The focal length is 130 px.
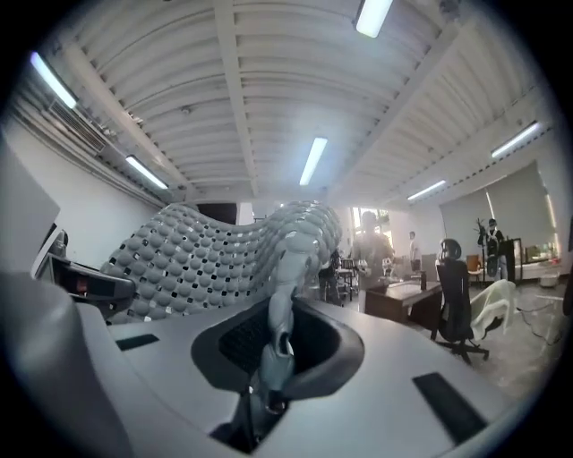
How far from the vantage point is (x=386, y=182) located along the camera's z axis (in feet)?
9.130

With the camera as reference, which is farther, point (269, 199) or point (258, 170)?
point (269, 199)

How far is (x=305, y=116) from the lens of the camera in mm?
1437

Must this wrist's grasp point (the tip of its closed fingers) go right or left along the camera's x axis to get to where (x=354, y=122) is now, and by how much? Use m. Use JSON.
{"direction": "right", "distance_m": 0.985}

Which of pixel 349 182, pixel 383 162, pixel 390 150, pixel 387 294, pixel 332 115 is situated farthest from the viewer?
pixel 349 182

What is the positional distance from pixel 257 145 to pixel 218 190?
1964mm

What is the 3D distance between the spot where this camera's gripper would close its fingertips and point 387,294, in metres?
1.347

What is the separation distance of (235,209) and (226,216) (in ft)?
1.302

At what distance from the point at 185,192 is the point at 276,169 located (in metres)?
2.647

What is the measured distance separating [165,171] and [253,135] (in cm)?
194.7

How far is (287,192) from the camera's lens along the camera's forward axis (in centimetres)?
350.2

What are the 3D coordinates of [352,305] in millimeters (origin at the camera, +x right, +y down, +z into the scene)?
(1499, 1627, 2571)

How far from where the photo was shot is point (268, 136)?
5.824 feet

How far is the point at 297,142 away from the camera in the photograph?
6.220 feet

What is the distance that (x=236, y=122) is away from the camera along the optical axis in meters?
1.358

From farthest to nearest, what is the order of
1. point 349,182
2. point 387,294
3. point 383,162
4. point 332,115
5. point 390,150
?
point 349,182 → point 383,162 → point 390,150 → point 332,115 → point 387,294

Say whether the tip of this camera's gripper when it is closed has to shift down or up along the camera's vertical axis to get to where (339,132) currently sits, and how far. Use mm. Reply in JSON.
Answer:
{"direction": "up", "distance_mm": 1513}

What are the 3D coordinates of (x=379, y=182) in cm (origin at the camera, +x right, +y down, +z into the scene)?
(236.9, -121.9, 285.5)

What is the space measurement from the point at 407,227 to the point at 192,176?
6.704 metres

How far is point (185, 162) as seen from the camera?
2.089 m

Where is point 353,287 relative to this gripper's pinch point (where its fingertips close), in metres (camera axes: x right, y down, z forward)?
(2.008, 1.572, 3.398)

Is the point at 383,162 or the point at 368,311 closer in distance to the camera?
the point at 368,311

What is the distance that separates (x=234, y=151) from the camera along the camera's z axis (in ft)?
6.670

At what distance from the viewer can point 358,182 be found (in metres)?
2.947

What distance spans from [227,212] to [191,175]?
1.590m

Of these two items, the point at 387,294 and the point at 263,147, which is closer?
the point at 387,294

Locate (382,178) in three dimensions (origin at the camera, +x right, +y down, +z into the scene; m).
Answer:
(2.333, -1.263, 2.659)
